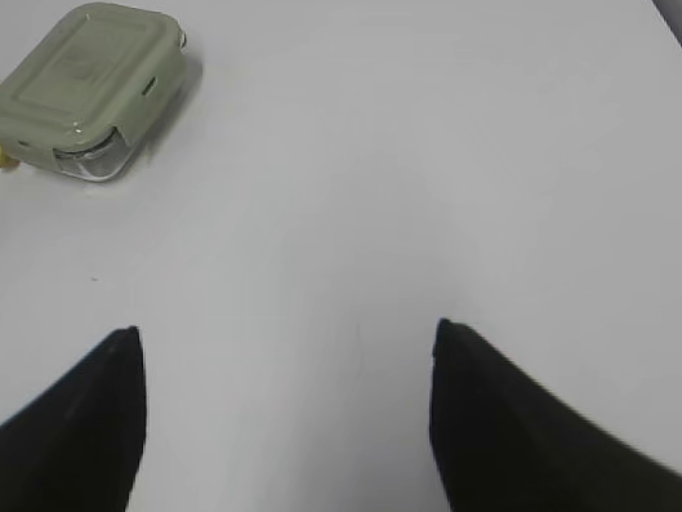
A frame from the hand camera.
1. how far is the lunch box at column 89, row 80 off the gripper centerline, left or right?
12.4 centimetres to the left
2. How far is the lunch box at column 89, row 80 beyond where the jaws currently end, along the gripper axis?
32.7 centimetres
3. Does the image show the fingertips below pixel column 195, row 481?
no
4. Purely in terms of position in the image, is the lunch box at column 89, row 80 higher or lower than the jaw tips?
higher
